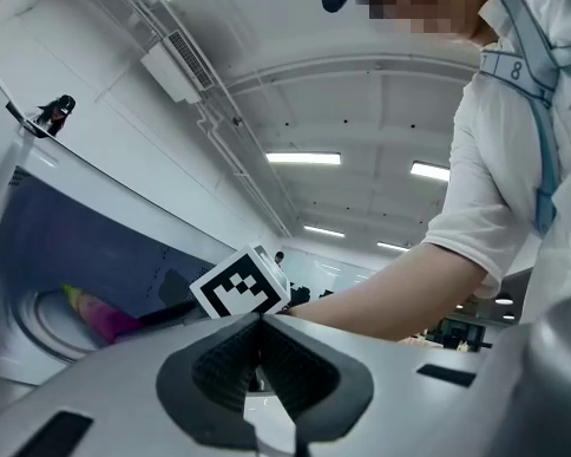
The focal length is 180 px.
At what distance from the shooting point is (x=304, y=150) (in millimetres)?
3512

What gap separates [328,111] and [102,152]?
128.28 inches

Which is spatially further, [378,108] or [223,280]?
[378,108]

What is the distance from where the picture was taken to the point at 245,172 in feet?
10.868

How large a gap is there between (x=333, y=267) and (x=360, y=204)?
7.045 feet

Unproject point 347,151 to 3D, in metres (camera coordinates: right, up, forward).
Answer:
(1.182, 1.429, 3.187)

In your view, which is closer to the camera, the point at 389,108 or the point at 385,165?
the point at 389,108

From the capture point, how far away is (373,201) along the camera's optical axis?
436.3 centimetres

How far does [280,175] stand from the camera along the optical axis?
4637 millimetres

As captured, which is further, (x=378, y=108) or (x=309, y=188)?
(x=309, y=188)

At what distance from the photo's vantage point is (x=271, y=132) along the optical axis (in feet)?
10.767

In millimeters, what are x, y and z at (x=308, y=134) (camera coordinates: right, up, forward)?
(449, 1715, 3065)

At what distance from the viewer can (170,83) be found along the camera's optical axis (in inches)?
67.20

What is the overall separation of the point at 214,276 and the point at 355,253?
19.802 feet

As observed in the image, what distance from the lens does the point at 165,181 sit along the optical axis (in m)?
2.429

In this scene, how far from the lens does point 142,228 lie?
0.156 metres

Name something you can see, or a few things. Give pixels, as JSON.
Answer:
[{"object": "eggplant", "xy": [100, 314]}]

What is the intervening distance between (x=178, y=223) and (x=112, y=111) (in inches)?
110.23
